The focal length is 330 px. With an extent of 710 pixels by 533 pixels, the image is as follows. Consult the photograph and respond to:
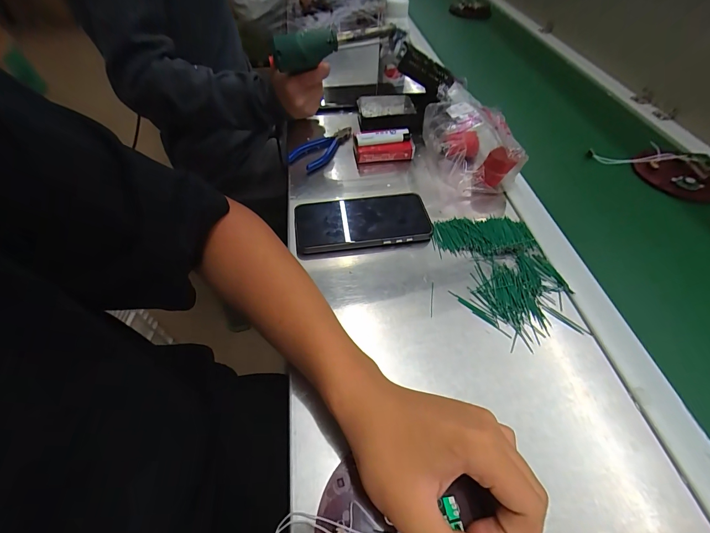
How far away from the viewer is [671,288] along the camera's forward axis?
1.682 ft

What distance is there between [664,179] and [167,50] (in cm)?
79.1

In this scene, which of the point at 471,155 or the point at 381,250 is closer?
the point at 381,250

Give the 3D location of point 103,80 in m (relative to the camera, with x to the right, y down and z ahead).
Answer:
(-0.414, -0.306, 0.550)

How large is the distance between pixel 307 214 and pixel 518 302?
0.262m

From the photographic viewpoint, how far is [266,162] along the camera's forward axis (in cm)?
70.2

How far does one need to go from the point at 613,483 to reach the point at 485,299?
0.175m

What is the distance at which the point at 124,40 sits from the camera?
20.34 inches

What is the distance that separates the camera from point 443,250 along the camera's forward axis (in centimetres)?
40.3

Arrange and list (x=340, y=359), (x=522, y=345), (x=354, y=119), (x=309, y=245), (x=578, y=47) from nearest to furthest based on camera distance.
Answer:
1. (x=340, y=359)
2. (x=522, y=345)
3. (x=309, y=245)
4. (x=354, y=119)
5. (x=578, y=47)

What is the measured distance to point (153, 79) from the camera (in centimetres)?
55.5

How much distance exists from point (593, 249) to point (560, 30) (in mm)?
644

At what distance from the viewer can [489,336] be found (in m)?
0.329

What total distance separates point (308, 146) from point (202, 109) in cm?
21.6

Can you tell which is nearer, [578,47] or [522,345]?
[522,345]

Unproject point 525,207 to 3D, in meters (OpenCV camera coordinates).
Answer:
(0.238, -0.083, 0.469)

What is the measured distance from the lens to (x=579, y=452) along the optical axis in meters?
0.266

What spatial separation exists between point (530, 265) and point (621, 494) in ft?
0.713

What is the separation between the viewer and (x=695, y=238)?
486 millimetres

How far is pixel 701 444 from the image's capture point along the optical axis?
0.268 meters

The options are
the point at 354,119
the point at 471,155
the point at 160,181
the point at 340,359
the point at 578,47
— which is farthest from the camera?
the point at 578,47

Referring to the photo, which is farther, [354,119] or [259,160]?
[259,160]

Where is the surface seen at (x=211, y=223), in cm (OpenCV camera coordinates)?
(-13.4, -4.1, 31.4)
